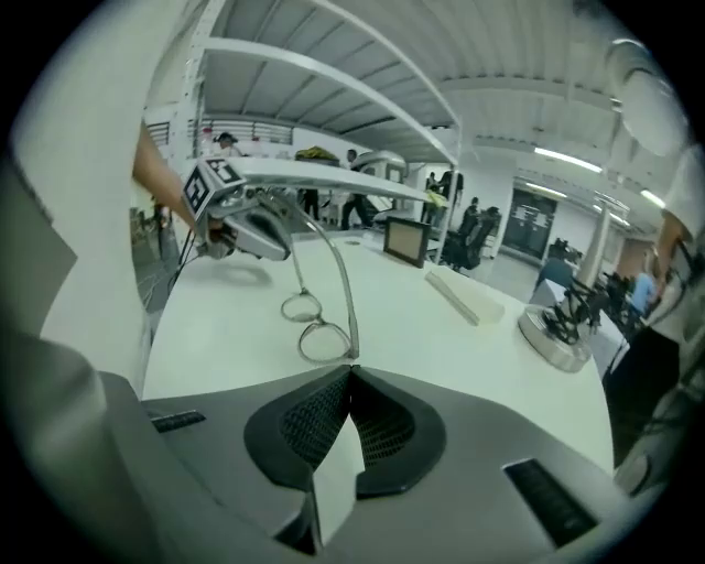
Could you tell me how far apart point <423, 148> and point <333, 315> really are?
Approx. 149.8 centimeters.
From this vantage point, how far off is point <224, 292>?
Approx. 23.2 centimeters.
Okay, point <423, 148> versus point <333, 315>: which one's closer to the camera?
Point <333, 315>.
I want to know how far point <335, 261> is from the camera.
Approx. 39.9 centimeters.
